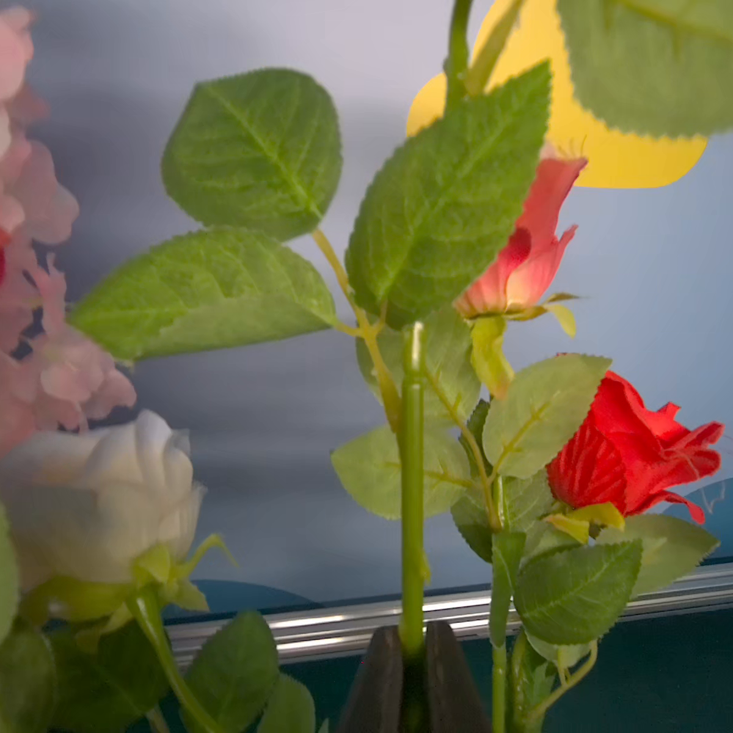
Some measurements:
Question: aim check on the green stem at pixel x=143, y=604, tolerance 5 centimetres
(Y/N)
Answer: N

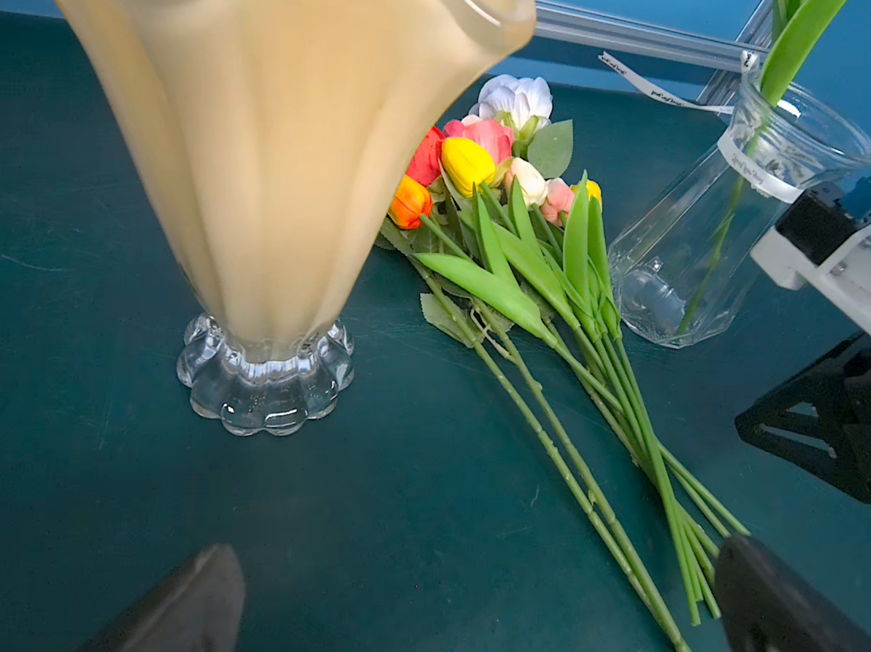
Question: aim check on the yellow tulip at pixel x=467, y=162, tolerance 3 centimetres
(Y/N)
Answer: Y

